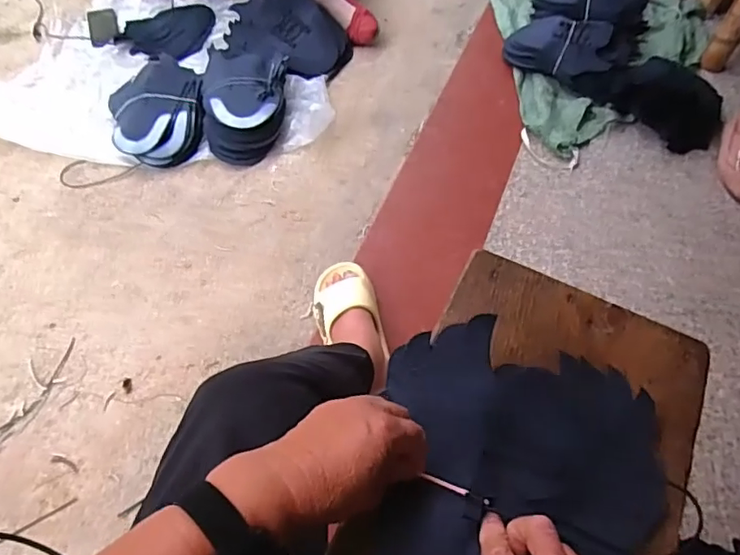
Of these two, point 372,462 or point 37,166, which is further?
point 37,166

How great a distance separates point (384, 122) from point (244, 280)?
50.7 cm

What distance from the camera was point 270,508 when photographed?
31.2 cm

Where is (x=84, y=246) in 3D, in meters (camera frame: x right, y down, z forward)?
(-0.564, -0.061, 1.086)

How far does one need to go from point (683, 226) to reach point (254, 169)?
2.957 ft

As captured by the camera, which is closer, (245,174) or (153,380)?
(153,380)

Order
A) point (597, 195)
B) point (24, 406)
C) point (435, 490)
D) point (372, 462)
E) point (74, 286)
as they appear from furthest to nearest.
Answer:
1. point (597, 195)
2. point (74, 286)
3. point (24, 406)
4. point (435, 490)
5. point (372, 462)

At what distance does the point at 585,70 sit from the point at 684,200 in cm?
37.0

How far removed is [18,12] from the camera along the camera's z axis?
1469 mm

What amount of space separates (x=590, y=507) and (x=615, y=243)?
0.82 meters

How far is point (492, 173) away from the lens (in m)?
1.19

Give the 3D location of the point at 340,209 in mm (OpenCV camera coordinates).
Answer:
(-59, -136, 1112)

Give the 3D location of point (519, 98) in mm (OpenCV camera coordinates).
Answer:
(346, -415, 1288)

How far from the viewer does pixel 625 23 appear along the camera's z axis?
131.9cm

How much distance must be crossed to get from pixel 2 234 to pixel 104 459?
1.798 feet

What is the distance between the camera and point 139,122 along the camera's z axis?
3.871 feet

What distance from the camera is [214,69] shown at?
4.077 feet

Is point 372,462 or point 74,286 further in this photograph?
point 74,286

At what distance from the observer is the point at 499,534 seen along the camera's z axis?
381 millimetres

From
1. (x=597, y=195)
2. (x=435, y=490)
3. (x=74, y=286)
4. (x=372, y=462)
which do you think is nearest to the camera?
(x=372, y=462)

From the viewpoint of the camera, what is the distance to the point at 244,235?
1.09 m

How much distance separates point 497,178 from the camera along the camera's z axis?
1.18 metres

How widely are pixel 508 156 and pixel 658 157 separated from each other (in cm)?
34.4
